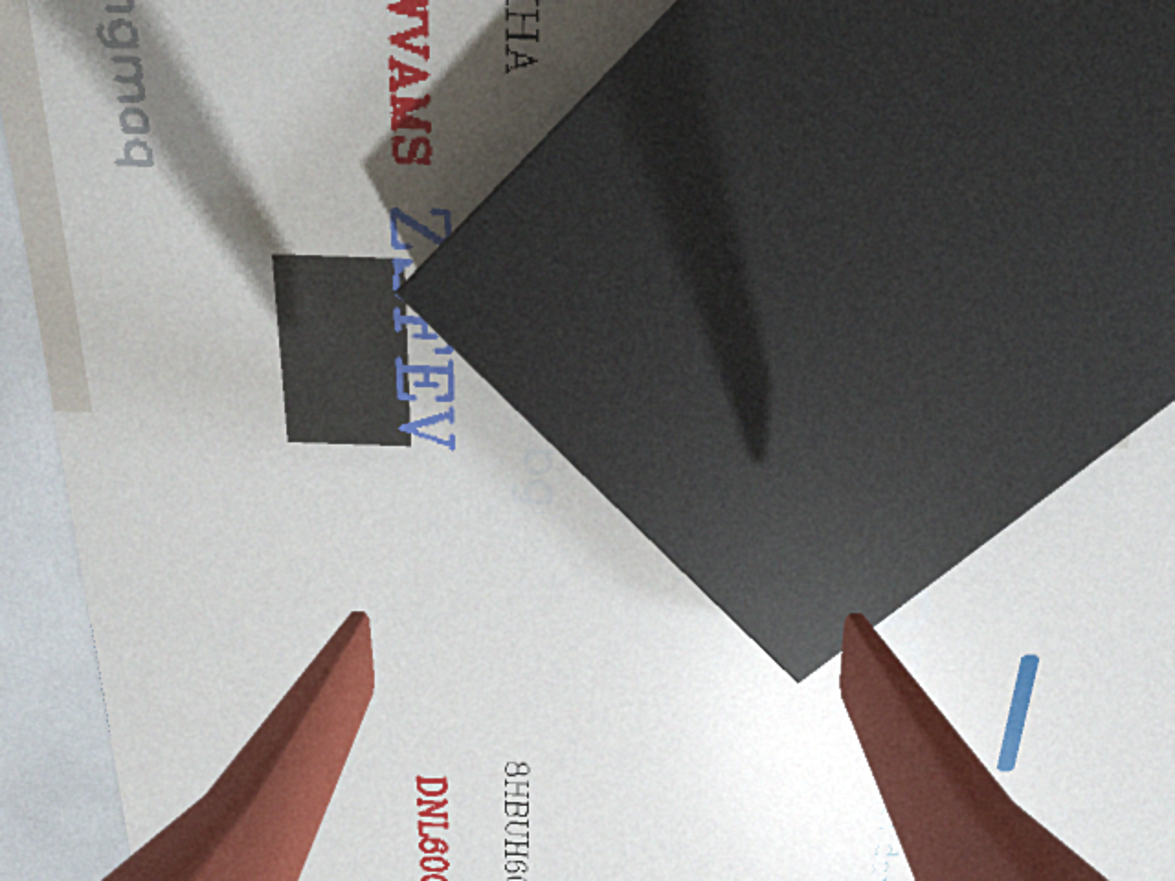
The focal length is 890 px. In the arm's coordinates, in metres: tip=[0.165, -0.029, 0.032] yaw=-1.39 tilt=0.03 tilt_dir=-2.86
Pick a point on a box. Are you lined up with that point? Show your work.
Box: pixel (836, 287)
Spot straight below the gripper: (604, 517)
Error right in the image ≈ 0.043 m
Error up in the image ≈ 0.056 m
Image right, in the arm's axes = (cos(yaw), sin(yaw)) = (cos(-1.39), sin(-1.39)) = (0.180, -0.984)
Image up, in the arm's axes = (-sin(yaw), cos(yaw)) = (0.984, 0.180)
Move = error right * image right + error up * image up = 0.043 * (0.180, -0.984) + 0.056 * (0.984, 0.180) = (0.063, -0.032) m
Goal = tip + move = (0.165, -0.029) + (0.063, -0.032) = (0.228, -0.061) m
Distance to move = sqrt(0.063^2 + (-0.032)^2) = 0.071 m
Lined up (within 0.02 m)? 0.071 >= 0.02, so no
